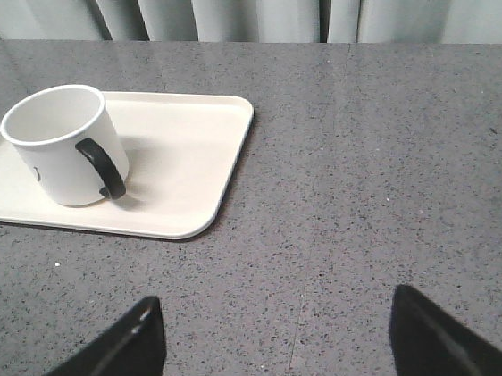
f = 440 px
> What lateral direction in this image must the white mug travel to become aligned with the gripper?
right
> Relative to the handle, is the gripper positioned on the left or the right in this image?
right
> In the image, to move the white mug to the handle, is the direction down or up?
down
